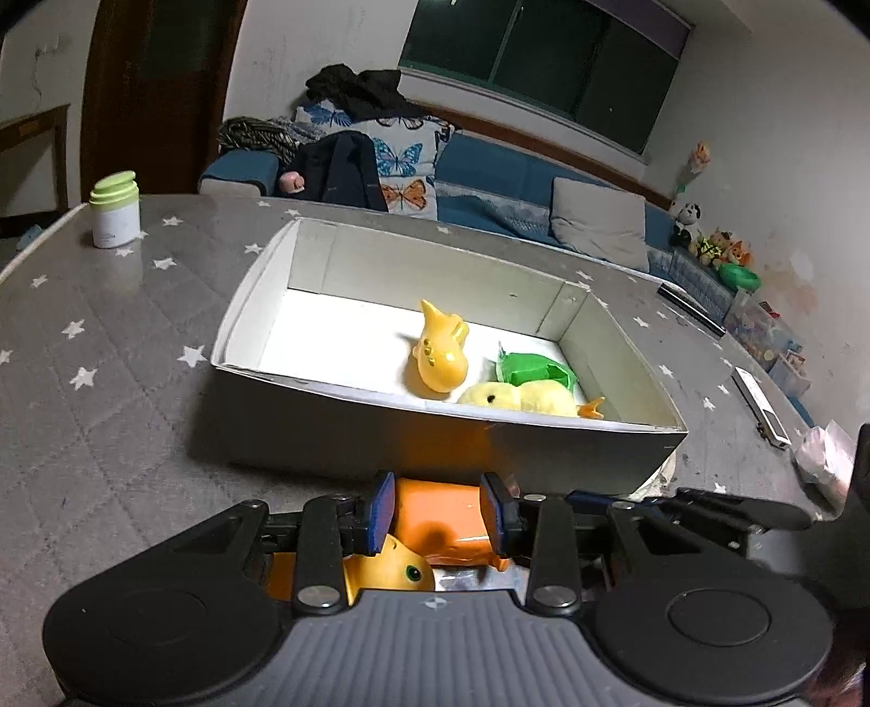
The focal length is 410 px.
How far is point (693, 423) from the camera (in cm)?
37.8
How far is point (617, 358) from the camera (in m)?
0.321
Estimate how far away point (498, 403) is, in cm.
23.1
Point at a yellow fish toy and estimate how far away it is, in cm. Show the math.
Pixel: (441, 354)
Edge pixels: (416, 344), (463, 351)
Size in pixels = sqrt((463 - 416)^2 + (351 - 344)^2) = 48 px
Real size ≈ 3.3 cm
Distance = focal length * real size / size in pixels = 410 * 3.3 / 48 = 28.2 cm
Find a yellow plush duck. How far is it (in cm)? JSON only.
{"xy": [517, 397], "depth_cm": 23.2}
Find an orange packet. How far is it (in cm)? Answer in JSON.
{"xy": [438, 509], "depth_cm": 19.7}
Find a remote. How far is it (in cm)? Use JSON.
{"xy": [759, 403], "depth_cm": 45.3}
